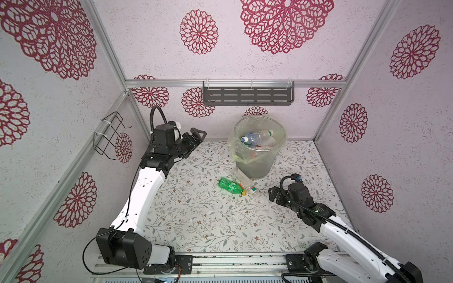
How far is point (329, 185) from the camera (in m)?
1.011
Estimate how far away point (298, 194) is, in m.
0.615
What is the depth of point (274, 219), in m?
0.883
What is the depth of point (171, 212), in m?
0.907
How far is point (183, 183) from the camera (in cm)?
101.6
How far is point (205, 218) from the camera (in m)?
0.884
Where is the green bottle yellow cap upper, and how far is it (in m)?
(234, 187), 0.931 m
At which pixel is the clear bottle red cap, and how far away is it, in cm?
(268, 142), 93.7 cm
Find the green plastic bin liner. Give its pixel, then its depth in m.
(242, 152), 0.858 m
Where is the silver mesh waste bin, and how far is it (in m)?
(259, 162), 0.956 m
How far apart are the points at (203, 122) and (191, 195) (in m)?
0.498
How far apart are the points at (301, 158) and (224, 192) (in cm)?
55.5
